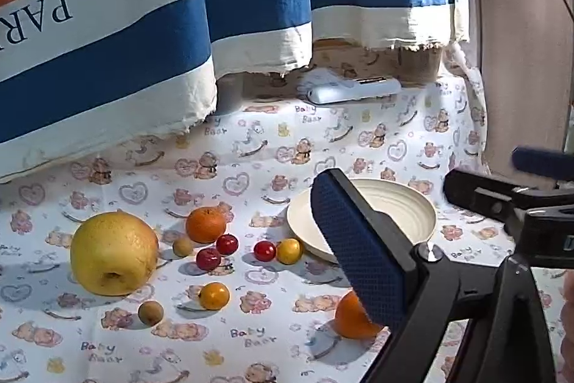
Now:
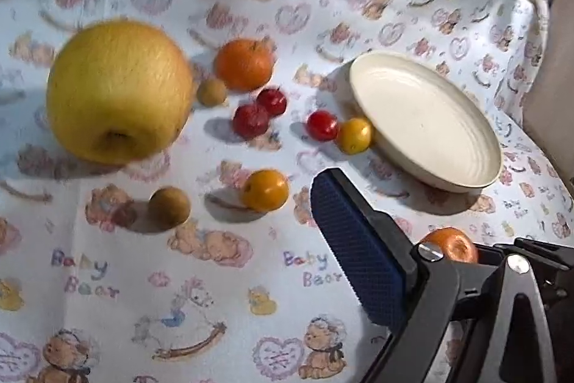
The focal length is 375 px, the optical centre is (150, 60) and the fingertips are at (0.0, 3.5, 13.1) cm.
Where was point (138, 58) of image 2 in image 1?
[115, 230]
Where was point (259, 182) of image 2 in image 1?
[207, 291]
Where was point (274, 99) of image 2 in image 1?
[227, 241]
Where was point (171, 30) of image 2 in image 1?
[151, 212]
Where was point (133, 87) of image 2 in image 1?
[114, 246]
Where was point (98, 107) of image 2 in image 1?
[97, 260]
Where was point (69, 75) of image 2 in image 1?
[79, 246]
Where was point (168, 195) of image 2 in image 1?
[148, 305]
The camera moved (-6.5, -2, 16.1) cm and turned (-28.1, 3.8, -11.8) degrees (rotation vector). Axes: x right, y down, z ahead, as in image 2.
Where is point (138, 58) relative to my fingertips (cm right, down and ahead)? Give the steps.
Match in image 1: (115, 230)
Lens distortion: too large to triangulate
Depth ≈ 19.7 cm
Right of the camera = (x - centre x) * depth / focal length = (138 - 150) * 19.7 / 375 = -0.6 cm
Down from the camera = (y - centre y) * depth / focal length = (58 - 60) * 19.7 / 375 = -0.1 cm
Offset = (right, down, depth) - fingertips = (-0.6, -0.1, 19.7) - (0.0, 3.5, 13.1) = (-0.6, -3.6, 6.6) cm
If I closed now, would that point be between the fingertips? no
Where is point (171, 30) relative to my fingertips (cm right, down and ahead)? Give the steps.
Match in image 1: (151, 212)
Lens distortion: small
Without the rotation = (151, 212) rotated by (28.1, -3.8, 11.8) degrees = (116, 16)
Disparity in x = 116 - 171 = -55 px
Pixels from centre = 116 - 150 = -34 px
Depth = (focal length * move right - pixels from centre * move ahead) / disparity = (375 * (-6.5) - (-34) * 16.1) / (-55) = (-2437.5 - (-547.4)) / (-55) = -1890.1 / (-55) = 34.4 cm
Right of the camera = (x - centre x) * depth / focal length = (171 - 150) * 34.4 / 375 = 1.9 cm
Down from the camera = (y - centre y) * depth / focal length = (30 - 60) * 34.4 / 375 = -2.8 cm
Offset = (right, down, depth) - fingertips = (1.9, -2.8, 34.4) - (0.0, 3.5, 13.1) = (1.9, -6.3, 21.3) cm
If I closed now, would that point be between the fingertips? no
